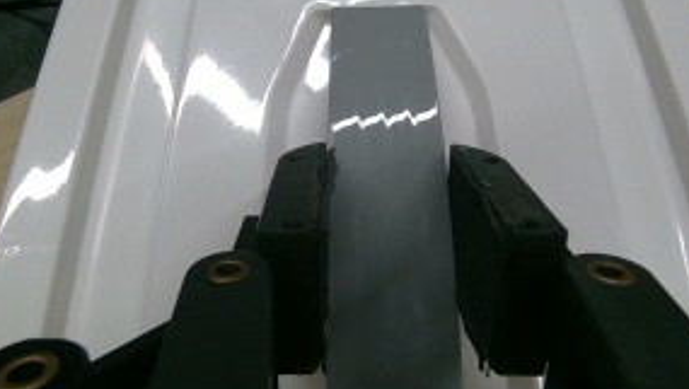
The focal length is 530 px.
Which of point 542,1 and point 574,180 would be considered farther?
point 542,1

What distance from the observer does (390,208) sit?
9.5cm

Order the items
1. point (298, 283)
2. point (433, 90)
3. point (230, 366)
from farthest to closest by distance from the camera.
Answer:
point (433, 90) → point (298, 283) → point (230, 366)

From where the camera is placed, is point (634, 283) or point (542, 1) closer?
point (634, 283)

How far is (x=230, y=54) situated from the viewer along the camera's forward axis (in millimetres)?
134

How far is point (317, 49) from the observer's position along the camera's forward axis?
13.3 cm

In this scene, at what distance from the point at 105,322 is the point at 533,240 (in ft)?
0.26

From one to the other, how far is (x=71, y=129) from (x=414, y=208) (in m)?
0.07

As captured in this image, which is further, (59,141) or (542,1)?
(542,1)

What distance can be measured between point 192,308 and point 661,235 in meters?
0.10

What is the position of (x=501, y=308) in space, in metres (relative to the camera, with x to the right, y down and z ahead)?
(0.022, 0.016, 0.075)

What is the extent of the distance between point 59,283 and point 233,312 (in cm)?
5.5

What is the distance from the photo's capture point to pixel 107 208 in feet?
0.37

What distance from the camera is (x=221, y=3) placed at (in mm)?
141

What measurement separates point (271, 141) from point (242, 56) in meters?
0.03

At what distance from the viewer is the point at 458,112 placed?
0.407 feet

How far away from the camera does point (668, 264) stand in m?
0.10

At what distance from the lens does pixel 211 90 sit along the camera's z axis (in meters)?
0.13

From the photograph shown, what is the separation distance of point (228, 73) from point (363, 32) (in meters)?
0.04

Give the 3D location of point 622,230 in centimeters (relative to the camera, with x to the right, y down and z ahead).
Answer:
(5.8, 0.8, 11.0)

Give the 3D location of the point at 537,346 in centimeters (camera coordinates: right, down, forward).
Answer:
(2.8, 2.2, 7.8)

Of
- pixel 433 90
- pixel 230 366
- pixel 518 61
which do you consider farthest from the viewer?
pixel 518 61

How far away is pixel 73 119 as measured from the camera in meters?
0.11
